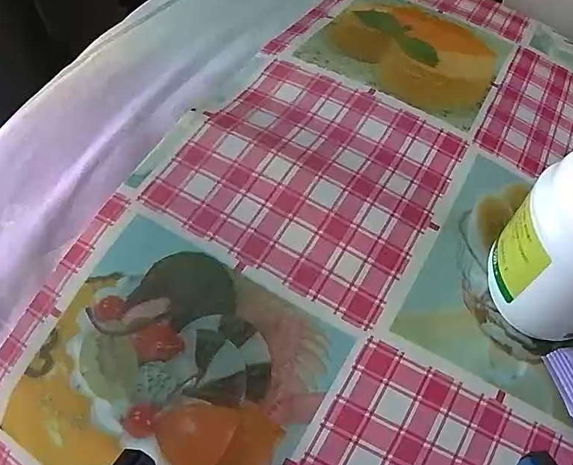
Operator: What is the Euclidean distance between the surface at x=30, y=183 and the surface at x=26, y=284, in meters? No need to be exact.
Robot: Roughly 0.06 m.
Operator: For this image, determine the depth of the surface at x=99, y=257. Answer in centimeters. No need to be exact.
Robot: Roughly 20 cm.
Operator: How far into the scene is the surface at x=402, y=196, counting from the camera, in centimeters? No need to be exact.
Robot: Roughly 22 cm.
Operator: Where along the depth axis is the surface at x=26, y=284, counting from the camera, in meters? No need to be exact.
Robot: Roughly 0.19 m.
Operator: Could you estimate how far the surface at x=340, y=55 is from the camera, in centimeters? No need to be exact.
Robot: Roughly 27 cm.
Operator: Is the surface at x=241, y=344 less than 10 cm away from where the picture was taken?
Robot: No.
